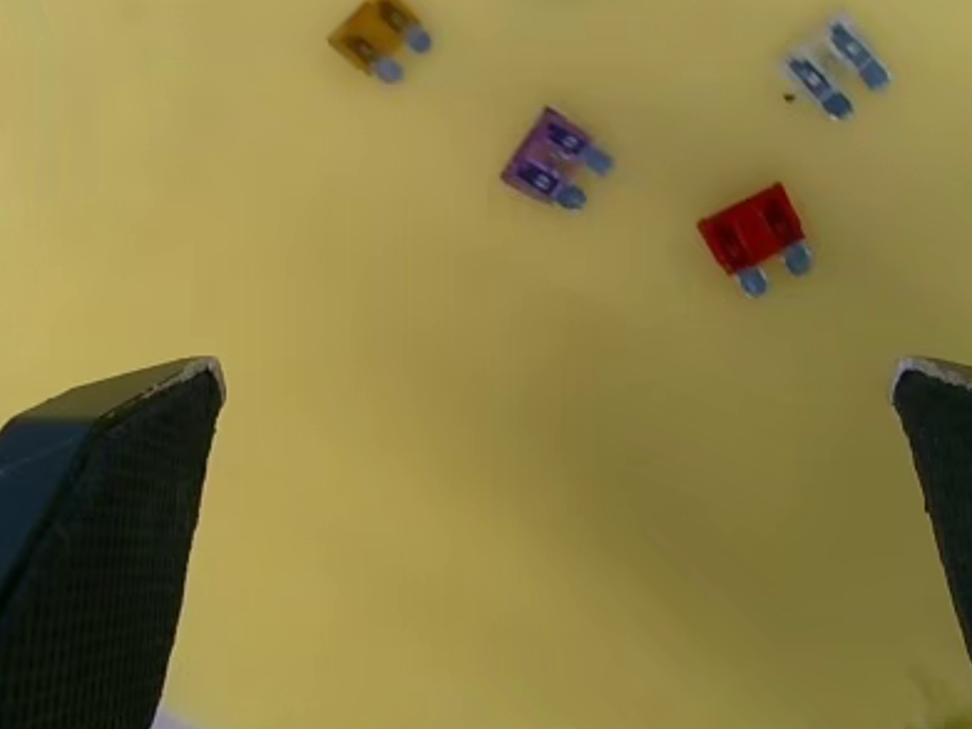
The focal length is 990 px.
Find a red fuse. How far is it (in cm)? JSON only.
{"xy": [756, 230], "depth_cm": 19.5}
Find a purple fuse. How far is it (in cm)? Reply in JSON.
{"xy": [558, 145], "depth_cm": 21.1}
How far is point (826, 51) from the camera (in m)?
0.203
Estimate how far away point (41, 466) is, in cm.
6.9
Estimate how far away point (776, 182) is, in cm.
19.8
